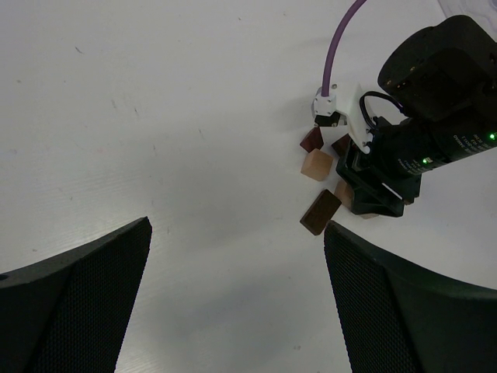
- Of the two upright gridlines in a rule-of-thirds overlay, which one, left or right, is closer to the dark brown wood block seen at (327,203)?
- right
- Of two statements, 'the dark brown wood block seen at (327,203) is left of the centre' and 'the dark brown wood block seen at (327,203) is right of the centre', which is true, the second or the first?
- the second
